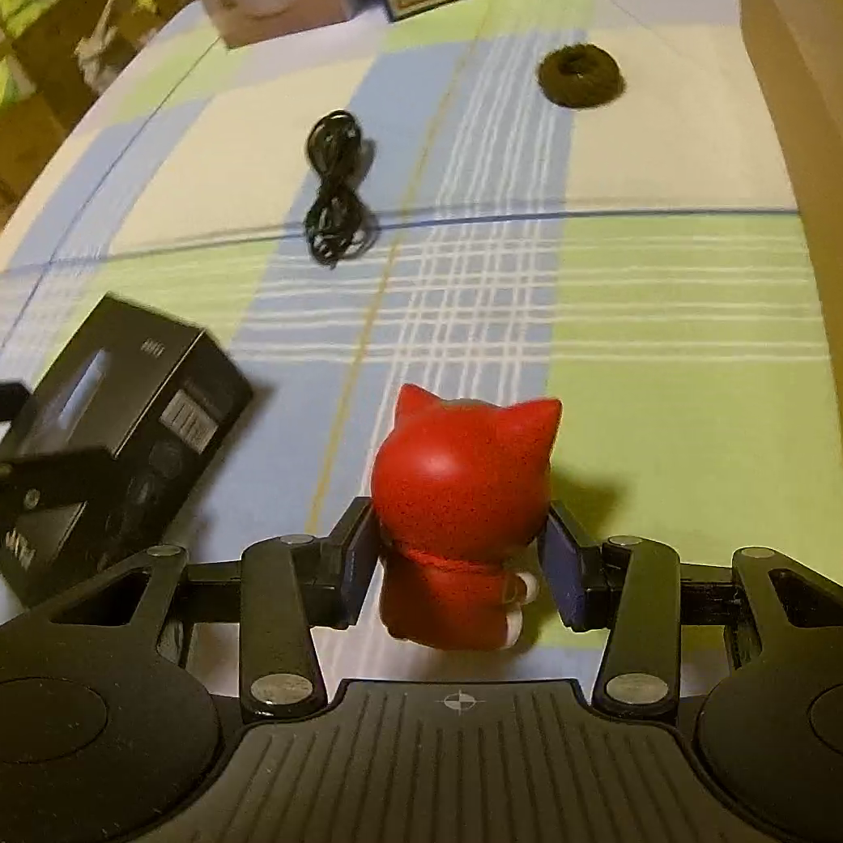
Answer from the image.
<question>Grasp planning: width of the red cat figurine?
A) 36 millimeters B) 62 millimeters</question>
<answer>A)</answer>
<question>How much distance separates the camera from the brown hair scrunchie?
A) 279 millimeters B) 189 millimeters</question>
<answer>A)</answer>
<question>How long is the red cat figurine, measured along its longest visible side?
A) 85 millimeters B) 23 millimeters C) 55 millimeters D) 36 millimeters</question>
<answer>C)</answer>
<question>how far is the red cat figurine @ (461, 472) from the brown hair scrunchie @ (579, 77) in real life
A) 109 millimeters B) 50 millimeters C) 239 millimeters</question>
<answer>C)</answer>
